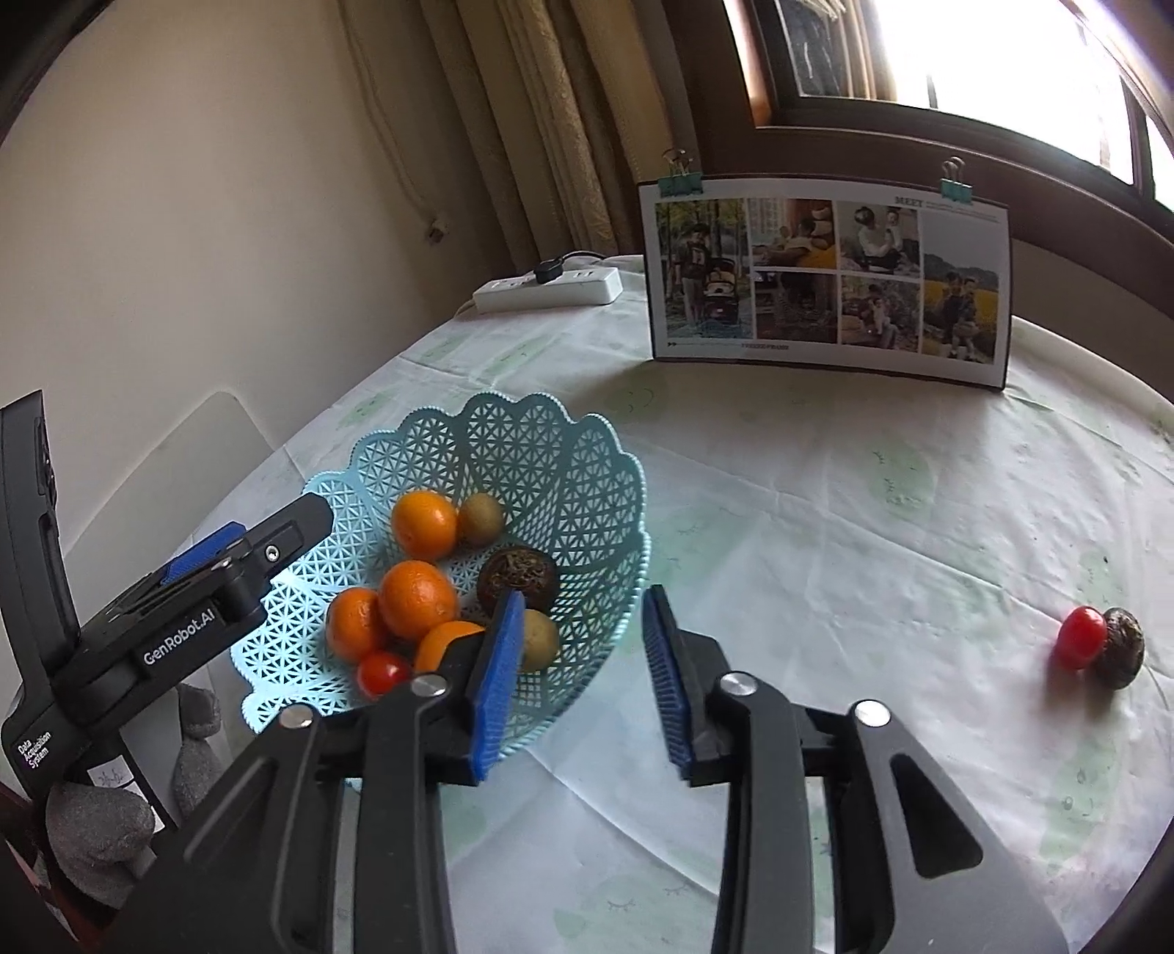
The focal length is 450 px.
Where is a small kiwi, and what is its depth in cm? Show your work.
Pixel: (480, 519)
Edges: (479, 491), (483, 547)
Apparent span = √((483 − 479)² + (547 − 491)²) = 56 px
True span ≈ 3.0 cm
Depth = focal length × true span / apparent span = 450 × 3.0 / 56 = 24.1 cm
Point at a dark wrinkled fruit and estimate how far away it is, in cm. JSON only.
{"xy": [516, 577], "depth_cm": 19.5}
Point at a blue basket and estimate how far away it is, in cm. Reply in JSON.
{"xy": [580, 470], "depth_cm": 22.3}
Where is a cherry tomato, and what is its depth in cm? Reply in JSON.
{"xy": [382, 674], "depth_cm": 17.4}
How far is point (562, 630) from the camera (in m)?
0.191
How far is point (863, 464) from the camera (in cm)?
22.0
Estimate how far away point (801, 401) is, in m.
0.272
